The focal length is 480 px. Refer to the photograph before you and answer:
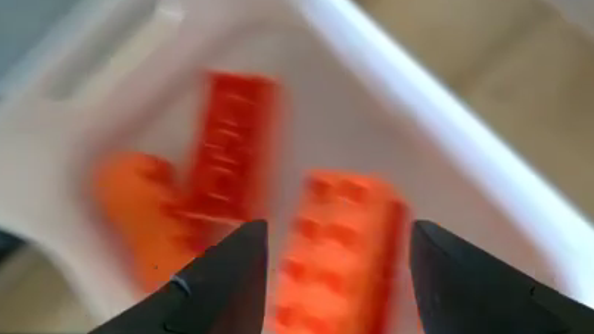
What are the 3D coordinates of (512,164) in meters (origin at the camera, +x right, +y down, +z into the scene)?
(0.062, -0.001, 0.136)

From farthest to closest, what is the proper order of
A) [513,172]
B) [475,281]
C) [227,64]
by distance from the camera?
[227,64]
[513,172]
[475,281]

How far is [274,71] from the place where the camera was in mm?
227

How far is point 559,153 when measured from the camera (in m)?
0.202

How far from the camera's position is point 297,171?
220mm

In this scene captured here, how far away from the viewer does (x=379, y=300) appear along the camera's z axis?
0.590 feet

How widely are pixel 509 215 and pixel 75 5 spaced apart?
0.793 feet

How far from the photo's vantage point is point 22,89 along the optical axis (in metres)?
0.165

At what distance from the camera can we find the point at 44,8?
10.24 inches

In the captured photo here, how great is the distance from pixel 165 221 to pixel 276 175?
0.053 m

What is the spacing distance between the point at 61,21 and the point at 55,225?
0.408ft

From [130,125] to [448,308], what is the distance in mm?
185

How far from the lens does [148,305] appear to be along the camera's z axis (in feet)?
0.219

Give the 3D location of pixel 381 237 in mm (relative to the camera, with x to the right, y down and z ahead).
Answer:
(31, 26, 177)

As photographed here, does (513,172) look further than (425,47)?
No

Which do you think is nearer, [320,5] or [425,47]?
[320,5]

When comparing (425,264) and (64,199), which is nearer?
(425,264)

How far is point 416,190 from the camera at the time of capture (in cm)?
21.0

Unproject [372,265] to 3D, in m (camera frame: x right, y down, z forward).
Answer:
(0.027, 0.035, 0.172)

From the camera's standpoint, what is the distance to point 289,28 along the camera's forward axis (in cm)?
22.6

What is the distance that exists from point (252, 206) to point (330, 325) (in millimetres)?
65

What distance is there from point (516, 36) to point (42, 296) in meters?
0.257

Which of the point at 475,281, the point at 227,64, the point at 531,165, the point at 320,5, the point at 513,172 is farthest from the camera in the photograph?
the point at 227,64
